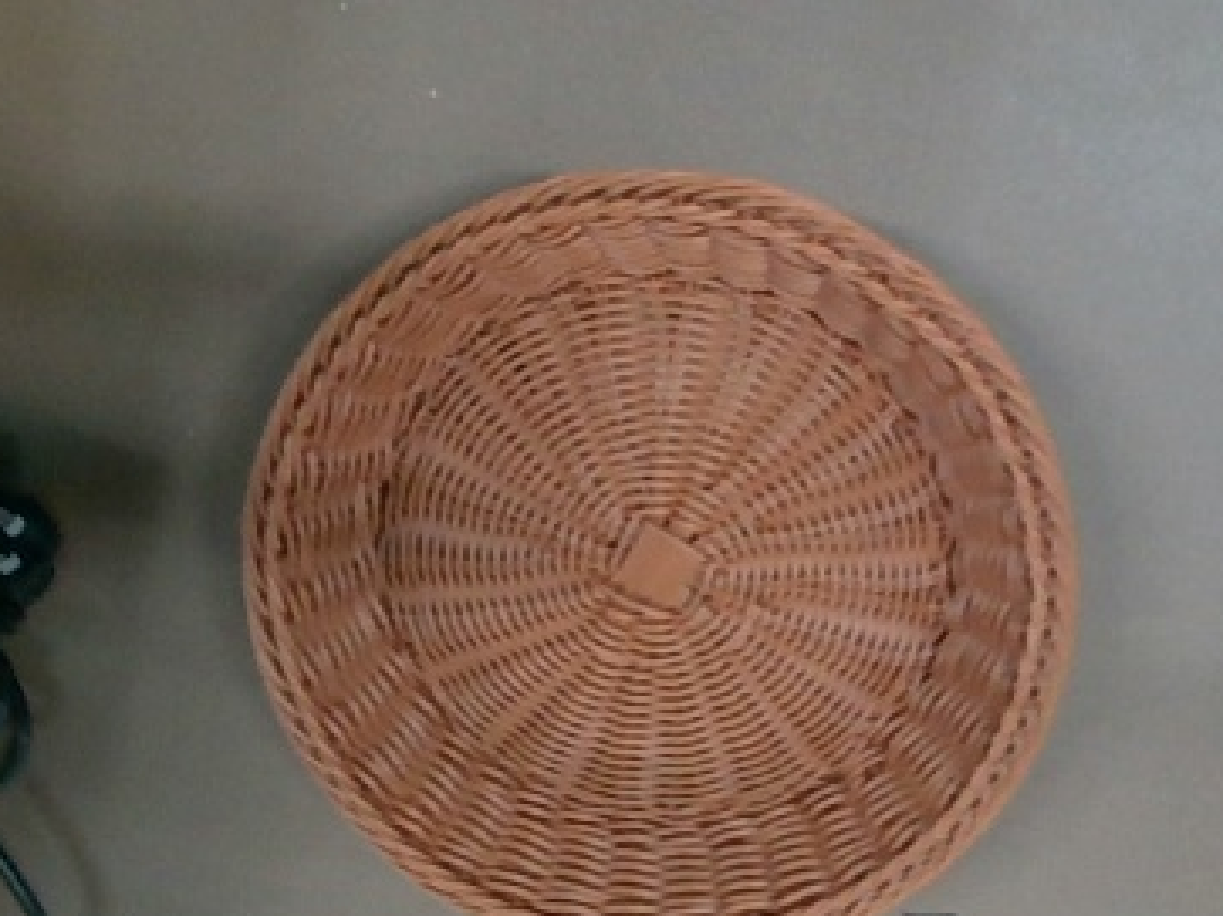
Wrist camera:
the basket at (x=660, y=549) width: 29.0 cm
